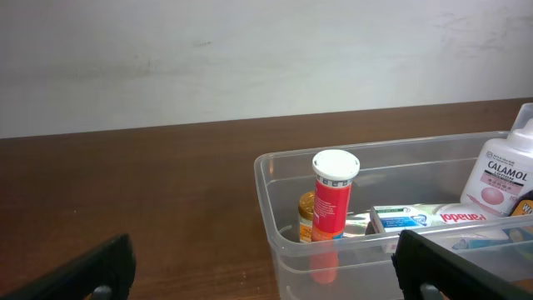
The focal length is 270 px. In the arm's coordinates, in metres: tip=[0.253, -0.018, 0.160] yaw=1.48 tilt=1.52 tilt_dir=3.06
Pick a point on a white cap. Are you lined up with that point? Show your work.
White cap: at (336, 163)
Spot straight below the gripper: below the image
Error right in the image ~ 0.051 m
Error up in the image ~ 0.106 m
Image right, in the arm's axes = (cos(yaw), sin(yaw)) = (cos(1.48), sin(1.48)) = (0.091, 0.996)
Image up, in the arm's axes = (-sin(yaw), cos(yaw)) = (-0.996, 0.091)
Move = error right * image right + error up * image up = 0.051 * (0.091, 0.996) + 0.106 * (-0.996, 0.091) = (-0.101, 0.060) m
Target = tip + move = (0.253, -0.018) + (-0.101, 0.060) = (0.152, 0.042) m
Distance to move = sqrt((-0.101)**2 + 0.060**2) = 0.117 m
Lined up (within 0.02 m)? 0.117 >= 0.02, so no
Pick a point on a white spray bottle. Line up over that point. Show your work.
White spray bottle: at (500, 179)
Spot straight below the gripper: below the image
Error right in the image ~ 0.262 m
Error up in the image ~ 0.186 m
Image right, in the arm's axes = (cos(yaw), sin(yaw)) = (cos(1.48), sin(1.48)) = (0.091, 0.996)
Image up, in the arm's axes = (-sin(yaw), cos(yaw)) = (-0.996, 0.091)
Move = error right * image right + error up * image up = 0.262 * (0.091, 0.996) + 0.186 * (-0.996, 0.091) = (-0.161, 0.278) m
Target = tip + move = (0.253, -0.018) + (-0.161, 0.278) = (0.092, 0.260) m
Distance to move = sqrt((-0.161)**2 + 0.278**2) = 0.321 m
Already lined up (within 0.02 m)? 0.321 >= 0.02, so no
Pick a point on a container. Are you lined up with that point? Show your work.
Container: at (415, 170)
Spot straight below the gripper: below the image
Error right in the image ~ 0.180 m
Error up in the image ~ 0.215 m
Image right, in the arm's axes = (cos(yaw), sin(yaw)) = (cos(1.48), sin(1.48)) = (0.091, 0.996)
Image up, in the arm's axes = (-sin(yaw), cos(yaw)) = (-0.996, 0.091)
Move = error right * image right + error up * image up = 0.180 * (0.091, 0.996) + 0.215 * (-0.996, 0.091) = (-0.198, 0.199) m
Target = tip + move = (0.253, -0.018) + (-0.198, 0.199) = (0.055, 0.181) m
Distance to move = sqrt((-0.198)**2 + 0.199**2) = 0.281 m
Lined up (within 0.02 m)? 0.281 >= 0.02, so no
